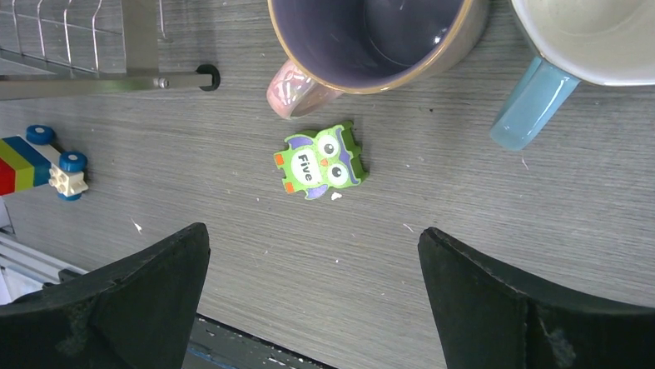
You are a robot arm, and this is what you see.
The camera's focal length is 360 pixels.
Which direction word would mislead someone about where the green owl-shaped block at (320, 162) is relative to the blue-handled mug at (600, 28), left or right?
right
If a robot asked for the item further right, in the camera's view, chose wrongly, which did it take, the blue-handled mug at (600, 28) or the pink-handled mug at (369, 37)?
the pink-handled mug
